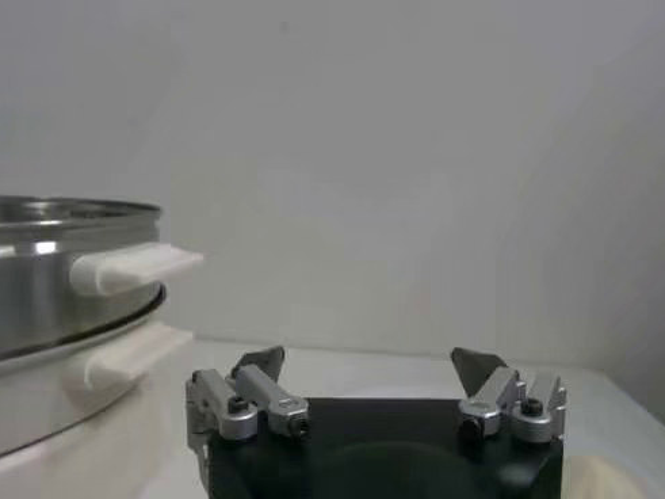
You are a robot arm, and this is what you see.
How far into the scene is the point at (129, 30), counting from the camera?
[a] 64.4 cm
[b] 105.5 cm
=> a
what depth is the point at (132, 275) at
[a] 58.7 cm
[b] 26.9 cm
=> b
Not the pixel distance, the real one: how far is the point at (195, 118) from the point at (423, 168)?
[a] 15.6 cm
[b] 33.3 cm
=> b
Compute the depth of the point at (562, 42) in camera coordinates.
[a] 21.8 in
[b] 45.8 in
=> a
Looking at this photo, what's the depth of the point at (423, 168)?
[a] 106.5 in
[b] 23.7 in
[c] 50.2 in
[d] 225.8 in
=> b
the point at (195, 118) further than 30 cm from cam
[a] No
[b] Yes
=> b
